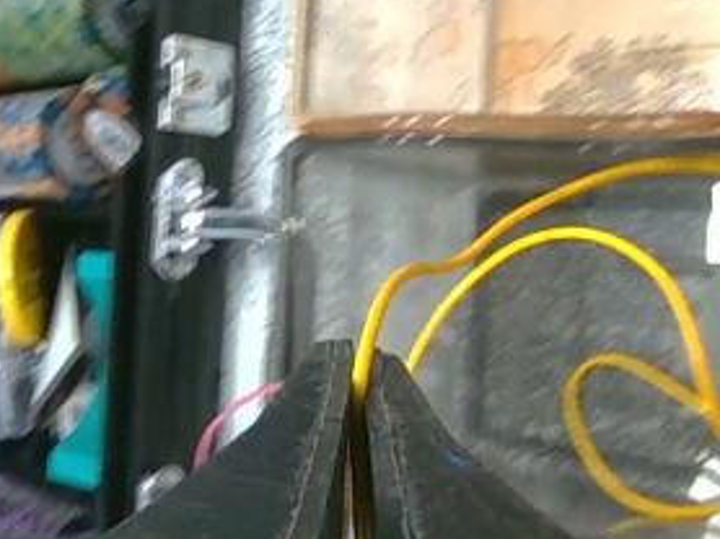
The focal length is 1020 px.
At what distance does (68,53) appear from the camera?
1.114 feet

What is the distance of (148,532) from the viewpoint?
8.2 centimetres

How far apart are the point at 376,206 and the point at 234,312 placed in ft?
0.230

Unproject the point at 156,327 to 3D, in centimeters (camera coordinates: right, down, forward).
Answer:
(-6.3, 1.8, 31.5)

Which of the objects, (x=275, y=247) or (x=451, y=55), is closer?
(x=451, y=55)

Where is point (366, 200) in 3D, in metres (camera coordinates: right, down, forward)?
(0.002, -0.020, 0.298)

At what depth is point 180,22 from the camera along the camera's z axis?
314mm

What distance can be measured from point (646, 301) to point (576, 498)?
51mm

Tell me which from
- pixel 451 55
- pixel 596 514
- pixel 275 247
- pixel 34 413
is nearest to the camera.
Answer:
pixel 596 514

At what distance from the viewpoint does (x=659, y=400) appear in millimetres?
231

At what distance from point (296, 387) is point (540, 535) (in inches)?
1.85

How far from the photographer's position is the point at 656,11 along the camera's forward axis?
0.766 feet

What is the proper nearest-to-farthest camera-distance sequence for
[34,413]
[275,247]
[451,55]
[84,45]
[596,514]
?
1. [596,514]
2. [451,55]
3. [275,247]
4. [84,45]
5. [34,413]

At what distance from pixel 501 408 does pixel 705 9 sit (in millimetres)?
109

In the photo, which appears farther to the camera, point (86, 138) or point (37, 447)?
point (37, 447)

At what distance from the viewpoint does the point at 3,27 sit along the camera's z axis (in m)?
0.360

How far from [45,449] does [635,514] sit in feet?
0.757

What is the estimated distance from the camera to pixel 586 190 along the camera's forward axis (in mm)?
244

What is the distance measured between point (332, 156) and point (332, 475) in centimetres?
13.3

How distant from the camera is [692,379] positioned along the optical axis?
22.5cm

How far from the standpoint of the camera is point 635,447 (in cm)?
23.4

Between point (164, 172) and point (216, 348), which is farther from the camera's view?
point (216, 348)

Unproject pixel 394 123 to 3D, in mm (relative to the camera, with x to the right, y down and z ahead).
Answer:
(7, -30, 205)
